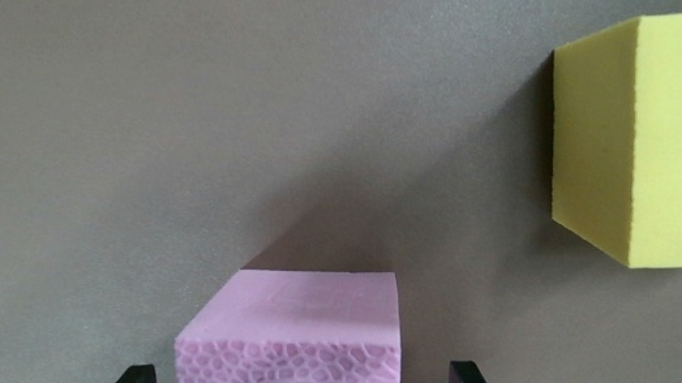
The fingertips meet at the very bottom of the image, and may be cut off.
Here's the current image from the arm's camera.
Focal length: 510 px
The pink block is located 4.0 centimeters from the end effector's fingertips.
The TCP reaches the yellow cube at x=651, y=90 after a tool-frame translation of 8.3 centimeters to the right, 8.8 centimeters up and 3.8 centimeters back.
